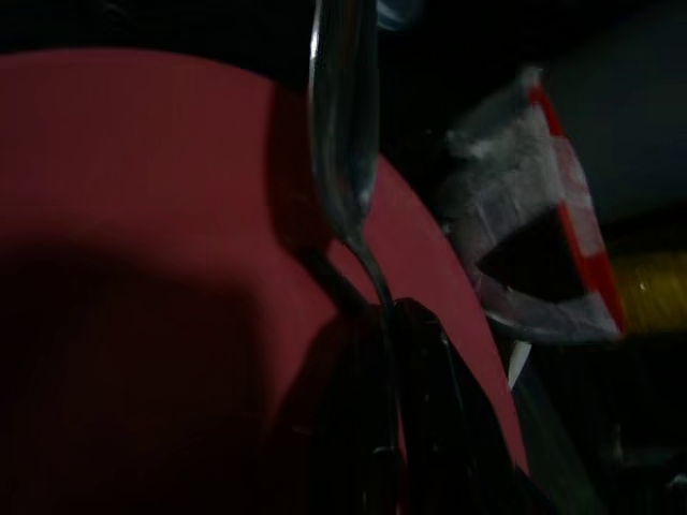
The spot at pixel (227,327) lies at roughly 0.106 m from the camera.
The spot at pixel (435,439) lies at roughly 0.067 m from the camera.
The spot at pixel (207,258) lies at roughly 0.109 m from the camera.
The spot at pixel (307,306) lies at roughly 0.118 m from the camera.
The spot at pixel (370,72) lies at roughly 0.107 m from the camera.
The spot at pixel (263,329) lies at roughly 0.110 m from the camera.
